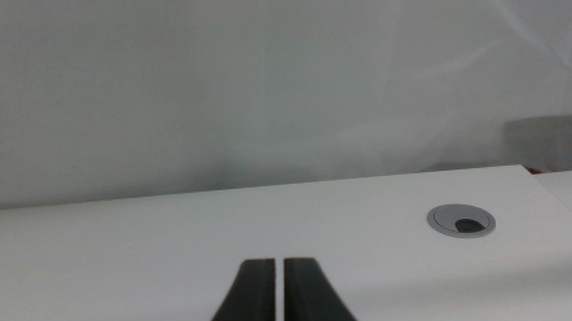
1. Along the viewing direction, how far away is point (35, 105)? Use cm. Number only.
55.7
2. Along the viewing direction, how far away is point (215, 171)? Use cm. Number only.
62.9
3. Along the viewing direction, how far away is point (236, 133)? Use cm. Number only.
61.5
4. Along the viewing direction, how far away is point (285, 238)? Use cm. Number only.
52.8
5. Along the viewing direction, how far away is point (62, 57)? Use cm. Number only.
54.3
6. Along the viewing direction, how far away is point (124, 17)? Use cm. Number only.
53.9
